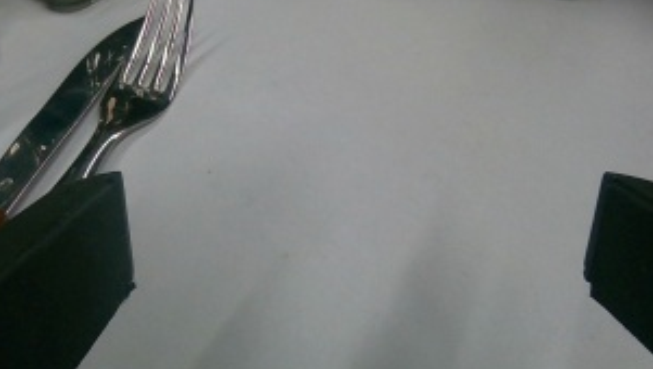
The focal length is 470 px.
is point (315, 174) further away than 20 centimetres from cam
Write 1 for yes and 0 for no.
0

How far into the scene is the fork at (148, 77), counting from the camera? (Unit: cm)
18.2 centimetres

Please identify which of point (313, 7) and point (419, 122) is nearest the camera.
point (419, 122)

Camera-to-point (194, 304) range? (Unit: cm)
13.3 centimetres

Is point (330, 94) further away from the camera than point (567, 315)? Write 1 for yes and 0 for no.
1

